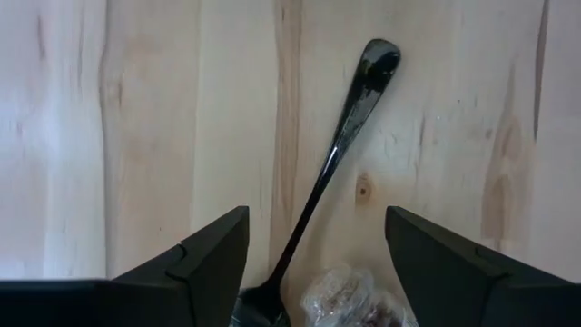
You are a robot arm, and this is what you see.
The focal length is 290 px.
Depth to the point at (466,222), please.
Roughly 14.8 centimeters.
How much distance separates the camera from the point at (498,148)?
Roughly 14.5 centimeters.
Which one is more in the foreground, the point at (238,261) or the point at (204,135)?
The point at (238,261).
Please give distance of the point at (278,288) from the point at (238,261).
Roughly 6.5 centimeters.
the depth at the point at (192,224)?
Roughly 16.0 centimeters.
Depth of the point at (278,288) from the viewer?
Roughly 14.6 centimeters.
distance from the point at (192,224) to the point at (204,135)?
Roughly 4.9 centimeters.
